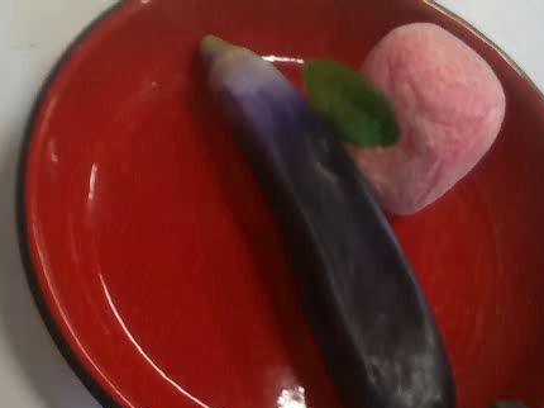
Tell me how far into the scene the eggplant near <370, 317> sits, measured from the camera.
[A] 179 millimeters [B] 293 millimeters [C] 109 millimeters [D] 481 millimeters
[B]
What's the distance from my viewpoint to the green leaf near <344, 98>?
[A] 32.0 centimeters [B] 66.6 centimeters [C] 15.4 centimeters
[A]
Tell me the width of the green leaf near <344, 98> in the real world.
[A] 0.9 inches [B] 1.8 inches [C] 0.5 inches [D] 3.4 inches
[A]
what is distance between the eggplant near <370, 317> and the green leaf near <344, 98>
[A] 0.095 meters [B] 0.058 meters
[A]
